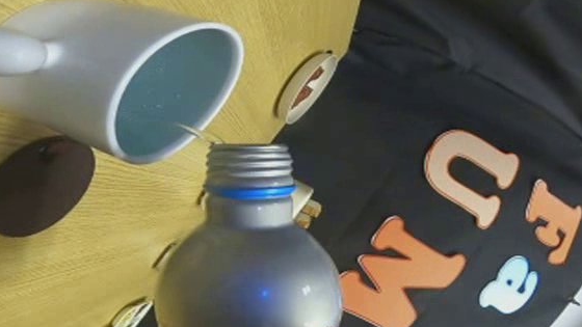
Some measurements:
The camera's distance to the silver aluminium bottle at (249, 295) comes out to 8.5 cm.
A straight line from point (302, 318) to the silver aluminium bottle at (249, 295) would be 1.9 cm long.
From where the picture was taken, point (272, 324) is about 8.4 cm away.
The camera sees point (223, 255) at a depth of 9.2 cm.
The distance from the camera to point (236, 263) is 9.0 cm.
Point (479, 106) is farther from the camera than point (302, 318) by 68.6 cm.
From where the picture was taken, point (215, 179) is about 9.9 cm away.
